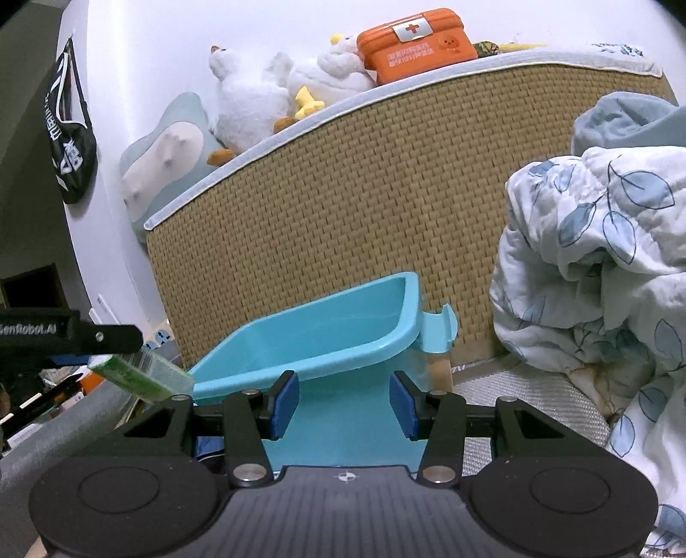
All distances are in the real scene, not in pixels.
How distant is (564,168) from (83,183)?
0.982m

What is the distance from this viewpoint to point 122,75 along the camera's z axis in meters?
0.638

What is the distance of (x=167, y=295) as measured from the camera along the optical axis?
594 mm

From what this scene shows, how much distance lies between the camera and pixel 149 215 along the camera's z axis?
62.0 cm

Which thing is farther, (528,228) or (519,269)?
(519,269)

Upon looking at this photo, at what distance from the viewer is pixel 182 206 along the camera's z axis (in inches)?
21.22

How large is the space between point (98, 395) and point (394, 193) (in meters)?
0.584

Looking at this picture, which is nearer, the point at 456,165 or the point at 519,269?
the point at 519,269

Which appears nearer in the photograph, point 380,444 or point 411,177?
point 380,444

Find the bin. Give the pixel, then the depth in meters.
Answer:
(326, 339), 0.414 meters

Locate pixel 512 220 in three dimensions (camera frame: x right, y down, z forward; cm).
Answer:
(18.1, -9.0, 29.9)

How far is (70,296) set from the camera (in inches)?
111.65

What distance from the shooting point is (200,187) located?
20.51 inches

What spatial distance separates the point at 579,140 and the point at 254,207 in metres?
0.492

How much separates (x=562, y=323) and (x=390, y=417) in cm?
18.7

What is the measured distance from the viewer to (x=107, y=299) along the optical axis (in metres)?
0.681

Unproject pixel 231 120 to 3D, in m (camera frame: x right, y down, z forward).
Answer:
(-0.224, -0.370, 0.536)

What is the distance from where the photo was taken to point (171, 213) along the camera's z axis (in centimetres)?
55.0
